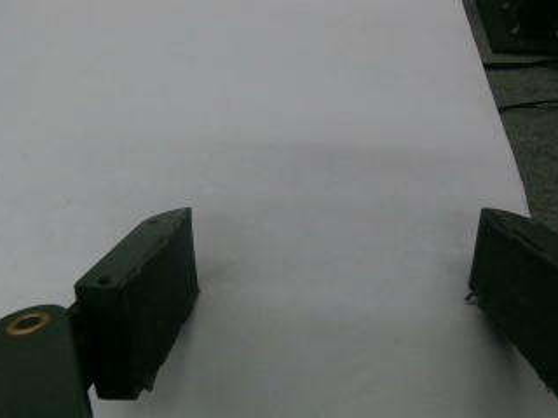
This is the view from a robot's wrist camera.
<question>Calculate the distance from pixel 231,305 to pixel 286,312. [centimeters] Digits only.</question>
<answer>1.5</answer>
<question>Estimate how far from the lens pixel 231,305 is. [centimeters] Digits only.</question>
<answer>10.5</answer>
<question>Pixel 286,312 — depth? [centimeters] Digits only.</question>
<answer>10.3</answer>
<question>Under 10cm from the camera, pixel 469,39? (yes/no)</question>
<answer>no</answer>
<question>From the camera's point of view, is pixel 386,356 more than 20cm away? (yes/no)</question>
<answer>no</answer>
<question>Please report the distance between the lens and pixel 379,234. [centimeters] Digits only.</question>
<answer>11.4</answer>
